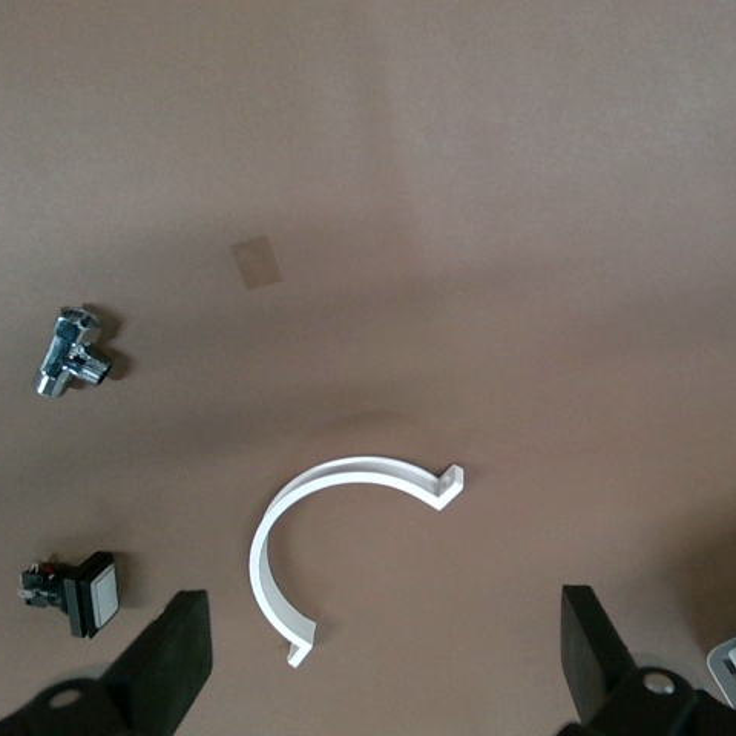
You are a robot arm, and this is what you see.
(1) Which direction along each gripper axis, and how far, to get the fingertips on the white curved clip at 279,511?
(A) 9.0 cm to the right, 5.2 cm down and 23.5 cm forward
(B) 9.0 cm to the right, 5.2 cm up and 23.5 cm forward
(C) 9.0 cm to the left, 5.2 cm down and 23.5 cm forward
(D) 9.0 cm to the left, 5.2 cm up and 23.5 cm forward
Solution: (C) 9.0 cm to the left, 5.2 cm down and 23.5 cm forward
